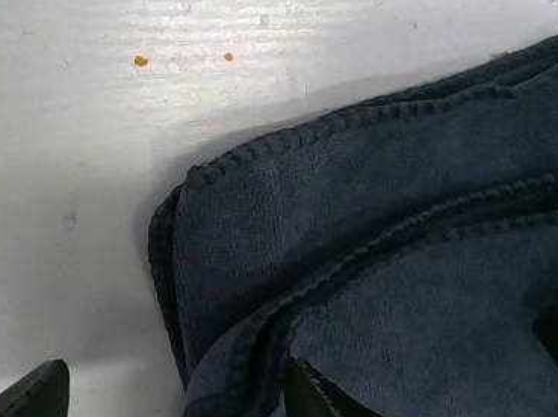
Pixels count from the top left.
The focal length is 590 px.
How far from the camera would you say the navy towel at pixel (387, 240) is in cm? 16.2
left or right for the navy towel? right
